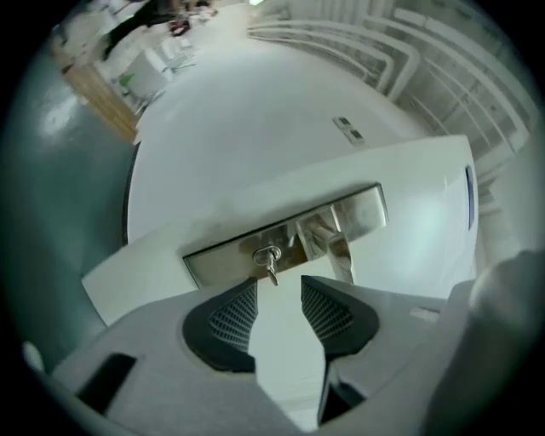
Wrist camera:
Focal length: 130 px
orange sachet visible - 0
pixel of the lock plate - (x=358, y=213)
